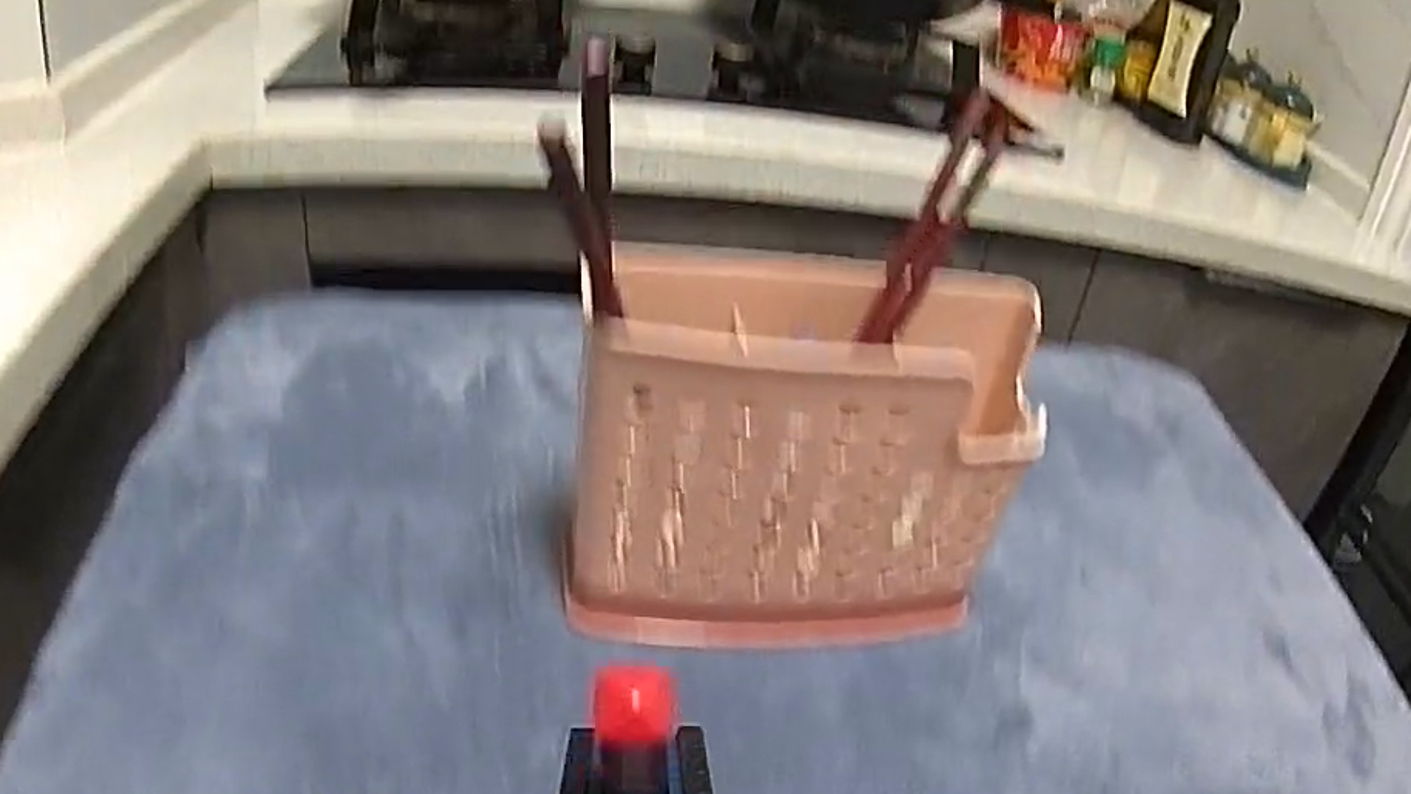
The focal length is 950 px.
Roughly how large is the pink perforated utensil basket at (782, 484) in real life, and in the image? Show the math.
True size ≈ 16.4 cm
Edge pixels: (794, 645), (821, 258)
Size in pixels = √((821 - 794)² + (645 - 258)²) = 388 px
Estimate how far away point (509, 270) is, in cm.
77.5
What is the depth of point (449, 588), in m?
0.411
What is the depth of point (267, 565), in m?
0.409
